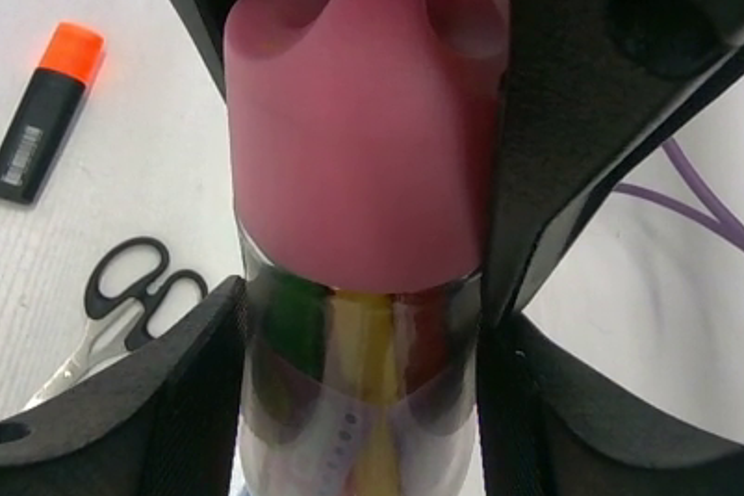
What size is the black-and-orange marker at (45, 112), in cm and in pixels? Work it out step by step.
Physical size ≈ 10.4 cm
Edges: (5, 199), (86, 28)
Apparent size = √((86 − 5)² + (199 − 28)²) = 189 px
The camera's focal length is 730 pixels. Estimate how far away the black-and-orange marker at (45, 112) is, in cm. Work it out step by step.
Distance from the camera = focal length × physical size ÷ apparent size = 730 × 10.4 ÷ 189 = 40.2 cm
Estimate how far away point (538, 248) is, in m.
0.091
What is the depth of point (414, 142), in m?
0.094
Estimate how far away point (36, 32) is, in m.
0.408
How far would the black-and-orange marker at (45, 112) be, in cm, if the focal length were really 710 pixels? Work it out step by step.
Distance from the camera = focal length × physical size ÷ apparent size = 710 × 10.4 ÷ 189 = 39.1 cm
